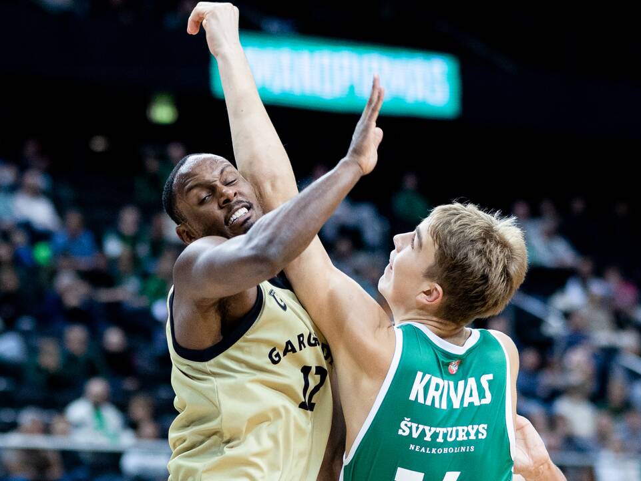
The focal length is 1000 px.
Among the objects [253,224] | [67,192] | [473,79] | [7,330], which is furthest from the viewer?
[473,79]

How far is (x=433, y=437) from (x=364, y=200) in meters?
12.6

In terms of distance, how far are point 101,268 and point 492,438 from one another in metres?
7.45

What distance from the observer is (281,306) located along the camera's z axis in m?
3.15

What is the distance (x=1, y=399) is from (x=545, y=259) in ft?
26.9

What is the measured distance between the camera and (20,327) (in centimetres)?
938

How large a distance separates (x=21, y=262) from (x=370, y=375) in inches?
300

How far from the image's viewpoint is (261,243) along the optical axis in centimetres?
264

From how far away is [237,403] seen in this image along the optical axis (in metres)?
2.96

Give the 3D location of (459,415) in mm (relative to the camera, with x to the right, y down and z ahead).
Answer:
(437, 551, 3162)

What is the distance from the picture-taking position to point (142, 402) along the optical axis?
8823 mm

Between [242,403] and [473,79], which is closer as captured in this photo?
[242,403]

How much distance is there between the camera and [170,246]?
10.8 meters

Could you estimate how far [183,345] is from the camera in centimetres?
302

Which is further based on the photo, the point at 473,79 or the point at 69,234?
the point at 473,79

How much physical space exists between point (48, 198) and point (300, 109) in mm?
5224

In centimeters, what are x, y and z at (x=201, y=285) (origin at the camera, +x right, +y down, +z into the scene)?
(-33, 13, 279)

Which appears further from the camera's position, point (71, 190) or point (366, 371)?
point (71, 190)

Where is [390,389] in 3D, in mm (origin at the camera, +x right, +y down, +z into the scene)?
(216, 456, 3075)

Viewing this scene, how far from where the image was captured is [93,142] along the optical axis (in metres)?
14.4

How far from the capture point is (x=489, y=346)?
11.0ft

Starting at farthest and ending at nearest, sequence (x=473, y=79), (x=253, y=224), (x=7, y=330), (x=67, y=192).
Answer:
(x=473, y=79)
(x=67, y=192)
(x=7, y=330)
(x=253, y=224)

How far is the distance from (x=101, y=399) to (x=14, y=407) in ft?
2.97
